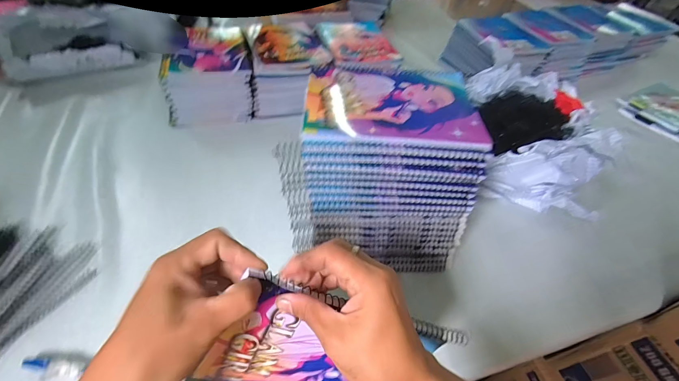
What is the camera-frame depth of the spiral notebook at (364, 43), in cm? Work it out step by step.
Edges: (315, 27), (402, 60)
Actual span across the view ≈ 21.4 cm
Span in pixels = √((402 - 315)² + (60 - 27)²) = 93 px
Focal length ≈ 320 px
Depth = focal length · actual span / span in pixels = 320 · 21.4 / 93 = 73.6 cm
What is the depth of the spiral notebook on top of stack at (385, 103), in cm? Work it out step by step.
Edges: (305, 102), (479, 114)
Actual span across the view ≈ 20.5 cm
Span in pixels = √((479 - 305)² + (114 - 102)²) = 174 px
Depth = focal length · actual span / span in pixels = 320 · 20.5 / 174 = 37.7 cm
